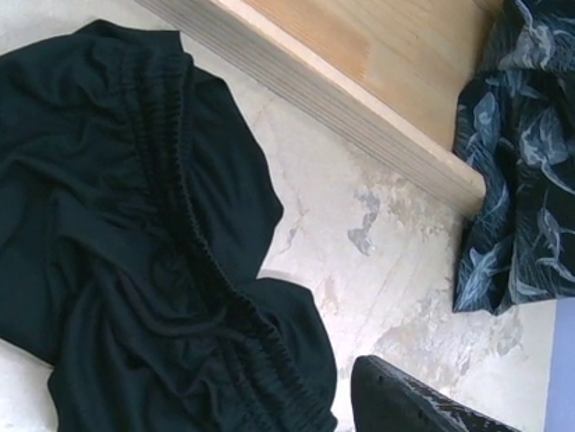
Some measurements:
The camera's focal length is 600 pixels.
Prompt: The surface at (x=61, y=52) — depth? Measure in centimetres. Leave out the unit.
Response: 35.1

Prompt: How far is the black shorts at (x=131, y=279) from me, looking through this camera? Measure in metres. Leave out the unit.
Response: 0.334

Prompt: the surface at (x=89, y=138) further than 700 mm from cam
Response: no

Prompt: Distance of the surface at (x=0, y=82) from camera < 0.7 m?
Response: yes

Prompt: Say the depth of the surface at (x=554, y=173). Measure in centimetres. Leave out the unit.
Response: 57.0

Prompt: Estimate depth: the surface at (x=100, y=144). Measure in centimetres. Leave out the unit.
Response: 36.8

